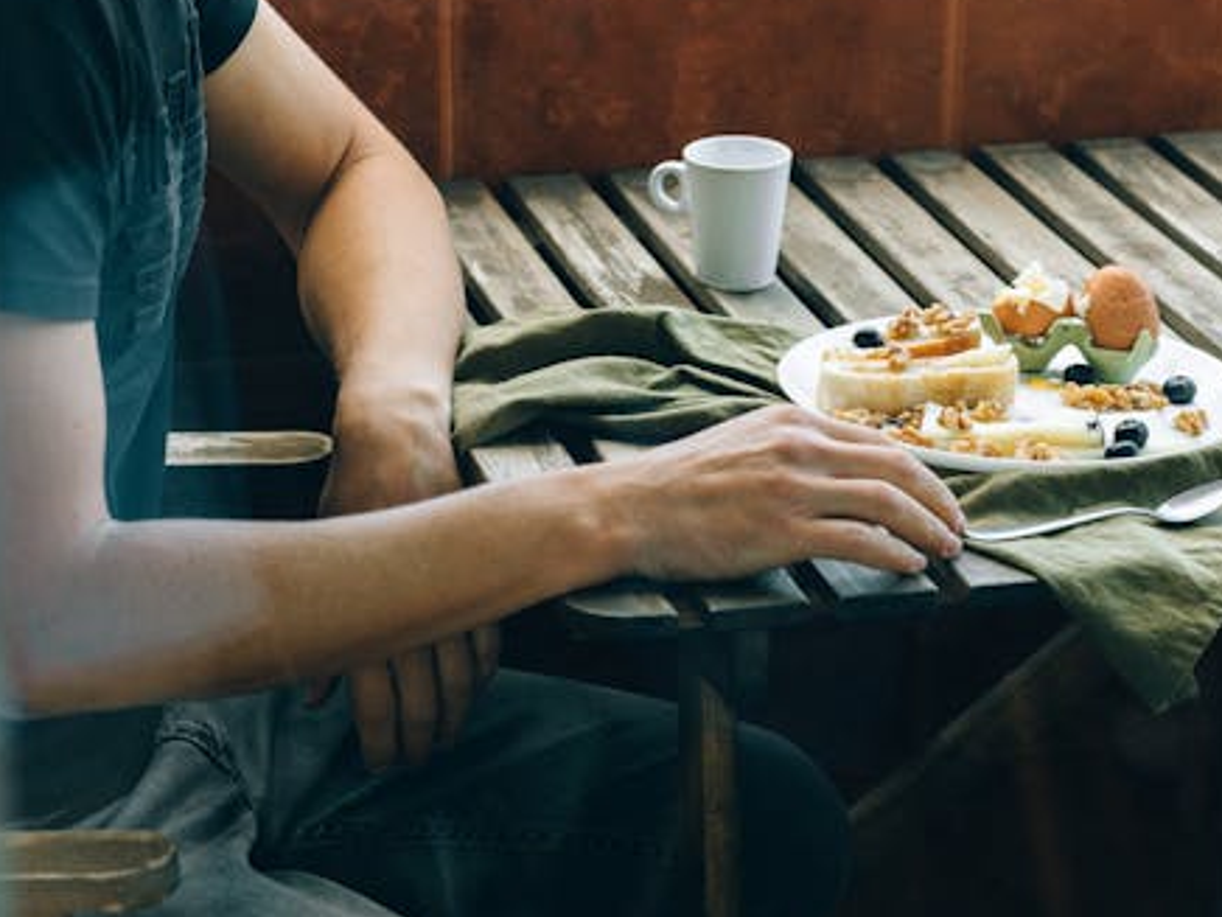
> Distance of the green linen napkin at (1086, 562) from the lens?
6 ft
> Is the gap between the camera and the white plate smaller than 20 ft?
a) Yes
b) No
a
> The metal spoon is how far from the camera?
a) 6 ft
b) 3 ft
a
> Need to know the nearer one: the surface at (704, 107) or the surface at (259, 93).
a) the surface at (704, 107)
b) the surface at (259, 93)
b
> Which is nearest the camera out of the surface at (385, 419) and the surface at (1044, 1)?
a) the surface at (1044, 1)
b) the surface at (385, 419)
b
